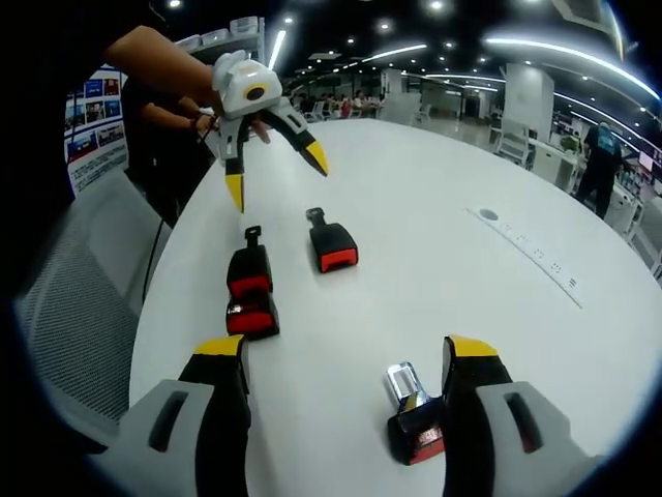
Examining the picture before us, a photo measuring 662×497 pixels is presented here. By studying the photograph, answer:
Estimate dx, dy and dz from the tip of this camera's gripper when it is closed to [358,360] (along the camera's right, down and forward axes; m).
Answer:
(0.014, 0.039, 0.047)

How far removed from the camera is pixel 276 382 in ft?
0.511

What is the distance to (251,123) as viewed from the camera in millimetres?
263

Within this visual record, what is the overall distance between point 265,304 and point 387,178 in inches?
16.84

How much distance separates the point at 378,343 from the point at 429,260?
0.140 m

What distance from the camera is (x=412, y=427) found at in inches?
3.53

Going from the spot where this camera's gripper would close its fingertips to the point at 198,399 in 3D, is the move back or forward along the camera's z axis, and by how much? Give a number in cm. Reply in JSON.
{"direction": "back", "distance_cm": 8.1}

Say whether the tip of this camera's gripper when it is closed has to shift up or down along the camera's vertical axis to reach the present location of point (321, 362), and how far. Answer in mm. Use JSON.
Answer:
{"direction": "down", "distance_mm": 41}

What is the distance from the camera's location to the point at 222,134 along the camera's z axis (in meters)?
0.233

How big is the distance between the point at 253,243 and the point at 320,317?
16.4 cm

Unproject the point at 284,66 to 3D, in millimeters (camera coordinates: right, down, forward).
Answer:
(-1455, -4956, 4438)

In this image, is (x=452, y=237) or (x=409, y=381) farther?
(x=452, y=237)

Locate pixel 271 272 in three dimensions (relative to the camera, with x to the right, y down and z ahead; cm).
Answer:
(-8.3, 3.4, 26.6)

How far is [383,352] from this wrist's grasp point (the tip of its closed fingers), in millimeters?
72

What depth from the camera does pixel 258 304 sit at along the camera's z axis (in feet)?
0.627

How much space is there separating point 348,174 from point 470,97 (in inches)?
213.85

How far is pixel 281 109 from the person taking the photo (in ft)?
0.802

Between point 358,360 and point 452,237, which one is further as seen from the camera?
point 452,237

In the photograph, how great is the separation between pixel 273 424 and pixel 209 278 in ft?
0.687

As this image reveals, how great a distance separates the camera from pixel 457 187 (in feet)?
1.520

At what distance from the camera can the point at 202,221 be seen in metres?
0.396

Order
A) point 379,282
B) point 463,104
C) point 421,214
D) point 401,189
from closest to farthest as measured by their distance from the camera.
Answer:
point 379,282
point 421,214
point 401,189
point 463,104

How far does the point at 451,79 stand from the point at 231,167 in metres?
6.050

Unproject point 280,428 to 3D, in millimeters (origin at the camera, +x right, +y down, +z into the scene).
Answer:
(-44, 142, 122)

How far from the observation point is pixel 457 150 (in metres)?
0.781

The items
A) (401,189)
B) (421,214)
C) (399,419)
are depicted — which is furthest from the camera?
(401,189)
